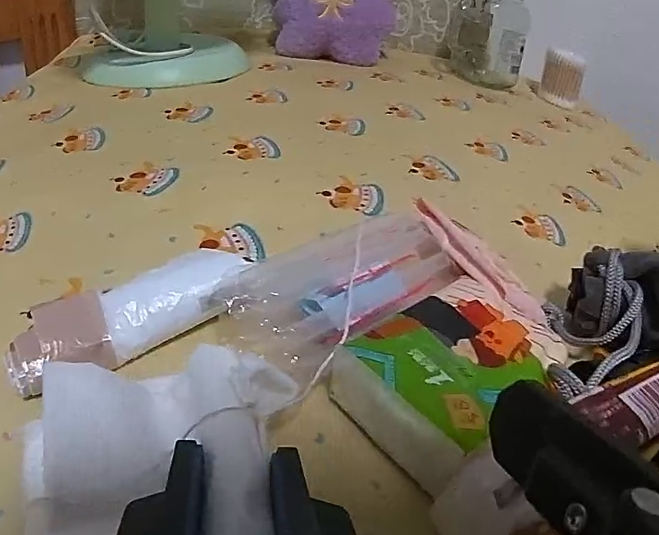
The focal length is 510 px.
The camera sees the surface at <379, 48> at a depth of 55.3 centimeters.
The surface at <92, 79> lies at roughly 42.3 centimeters from the camera.
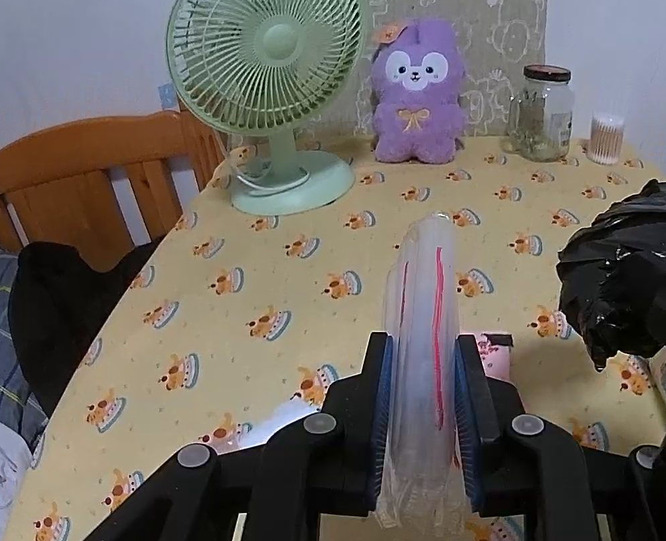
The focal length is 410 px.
The camera sees the surface at <599, 404> at a depth of 22.9 centimeters.
The surface at <133, 538> lies at roughly 5.3 centimeters from the camera.
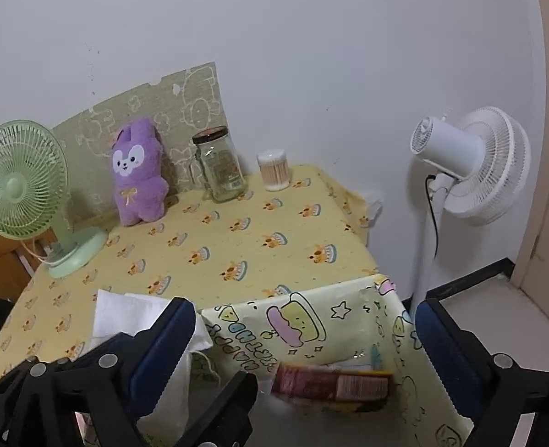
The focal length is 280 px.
The camera sees the surface at <126, 252> at a depth of 47.8 centimeters.
The surface at <189, 253> lies at roughly 43.1 centimeters from the camera.
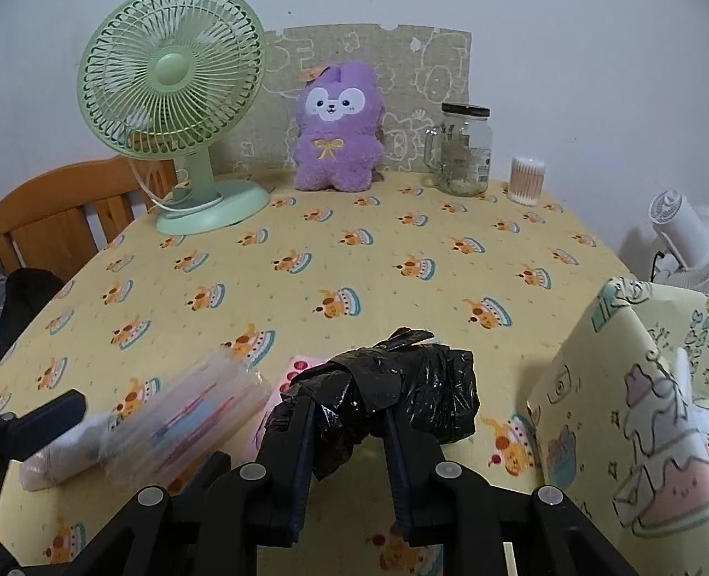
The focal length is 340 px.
The camera sees the surface at <432, 348> at a depth of 14.3 centimeters.
The surface at <480, 294> lies at roughly 27.2 centimeters from the camera.
